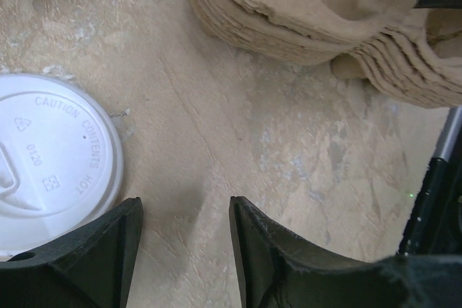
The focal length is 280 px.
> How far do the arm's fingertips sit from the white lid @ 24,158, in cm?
8 centimetres.
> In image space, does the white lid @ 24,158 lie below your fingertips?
No.
